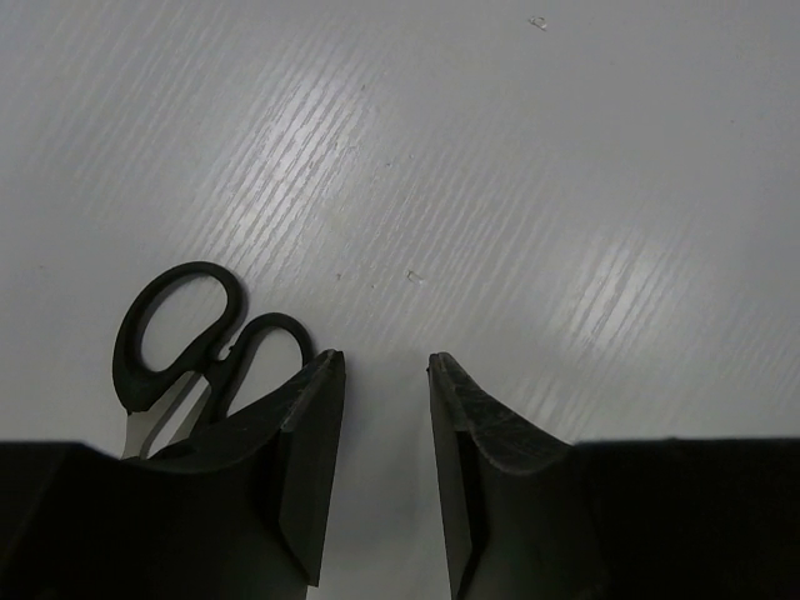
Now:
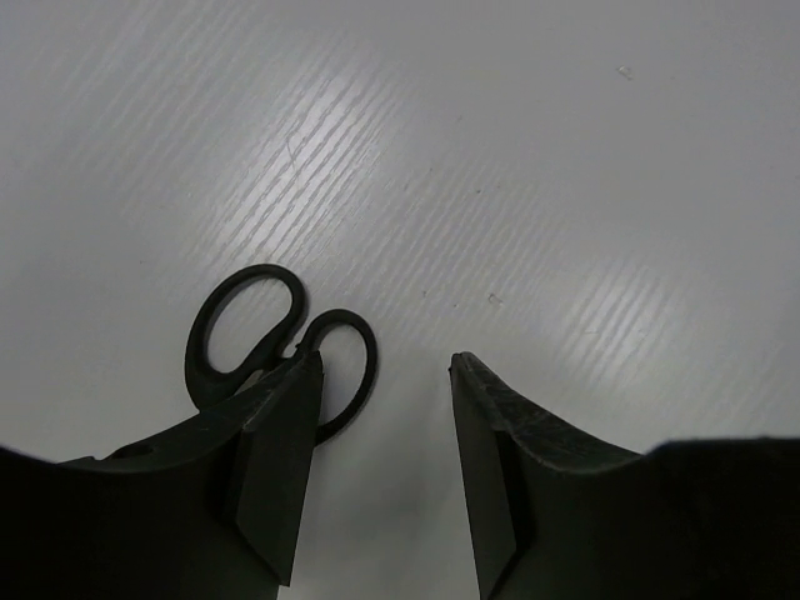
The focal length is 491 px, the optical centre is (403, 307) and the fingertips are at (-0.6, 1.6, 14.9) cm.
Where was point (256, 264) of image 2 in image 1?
[193, 261]
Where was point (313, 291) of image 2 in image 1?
[249, 291]
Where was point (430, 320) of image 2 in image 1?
[348, 303]
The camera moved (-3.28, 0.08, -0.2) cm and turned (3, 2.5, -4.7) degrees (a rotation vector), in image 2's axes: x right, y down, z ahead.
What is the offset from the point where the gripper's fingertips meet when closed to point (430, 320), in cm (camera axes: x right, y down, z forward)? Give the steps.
Match in image 1: (348, 303)
Lens distortion: small
Without the rotation = (348, 303) rotated by (-3, -2.5, 4.7) degrees = (326, 323)
Shift in x = 326 - 430 = -104 px
Pixels from centre = 326 - 403 = -77 px
Depth = (focal length * move right - pixels from centre * move ahead) / shift = (491 * (-3.28) - (-77) * (-0.2)) / (-104) = (-1610.48 - 15.4) / (-104) = -1625.88 / (-104) = 15.6 cm
Right of the camera = (x - centre x) * depth / focal length = (430 - 403) * 15.6 / 491 = 0.9 cm
Down from the camera = (y - centre y) * depth / focal length = (320 - 307) * 15.6 / 491 = 0.4 cm
From the fingertips = (right, down, depth) - fingertips = (0.9, 0.4, 15.6) - (-0.6, 1.6, 14.9) = (1.5, -1.2, 0.7) cm
Would the fingertips close on that exact spot? maybe
